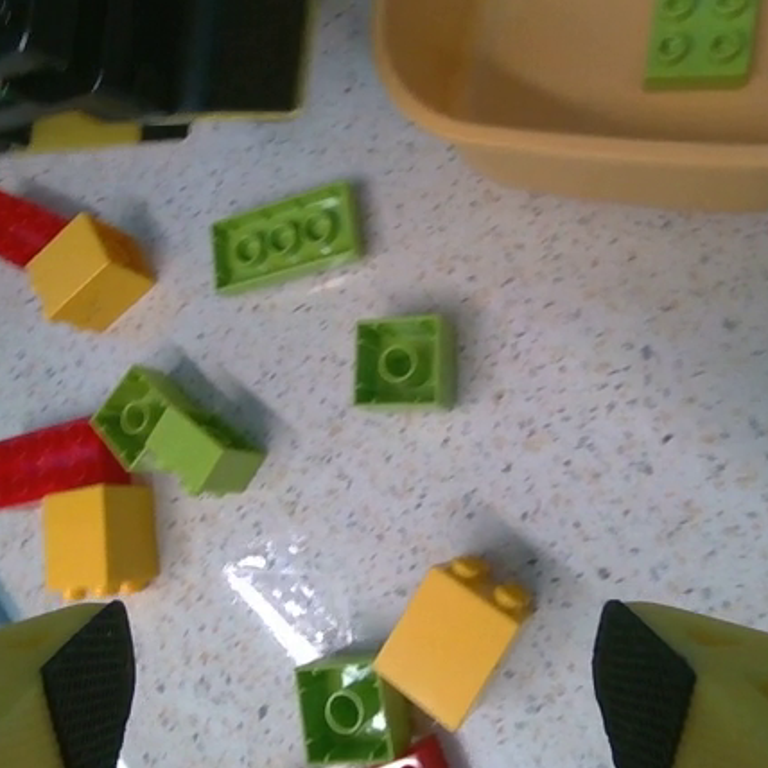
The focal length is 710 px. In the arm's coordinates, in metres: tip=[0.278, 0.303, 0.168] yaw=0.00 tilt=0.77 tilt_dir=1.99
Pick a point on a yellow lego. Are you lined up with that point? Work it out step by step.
Yellow lego: pixel (456, 645)
Going straight down, the gripper lands at: (536, 575)
Gap right in the image ~ -0.021 m
Gap up in the image ~ -0.019 m
Image right, in the arm's axes = (cos(yaw), sin(yaw)) = (cos(0.00), sin(0.00)) = (1.000, 0.000)
Image up, in the arm's axes = (-sin(yaw), cos(yaw)) = (0.000, 1.000)
Move = gap right * image right + gap up * image up = -0.021 * (1.000, 0.000) + (-0.019) * (0.000, 1.000) = (-0.021, -0.019) m
Goal = tip + move = (0.278, 0.303) + (-0.021, -0.019) = (0.257, 0.284) m
Distance to move = sqrt((-0.021)**2 + (-0.019)**2) = 0.028 m
Lined up (within 0.02 m)? 0.028 >= 0.02, so no
